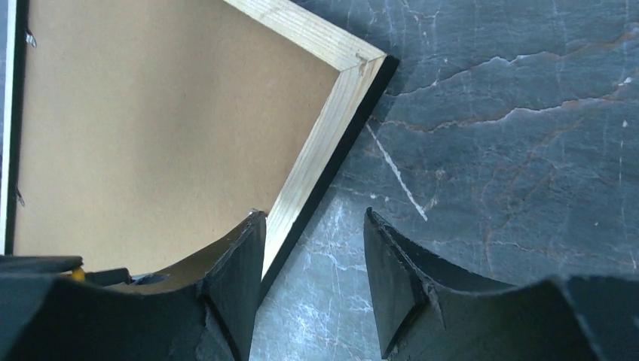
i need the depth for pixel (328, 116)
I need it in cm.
14.8

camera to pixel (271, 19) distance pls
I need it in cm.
15.5

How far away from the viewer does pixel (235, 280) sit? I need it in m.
0.092

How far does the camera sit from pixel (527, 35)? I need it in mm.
123

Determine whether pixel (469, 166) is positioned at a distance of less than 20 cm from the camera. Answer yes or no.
yes

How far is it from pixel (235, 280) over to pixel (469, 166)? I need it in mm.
107

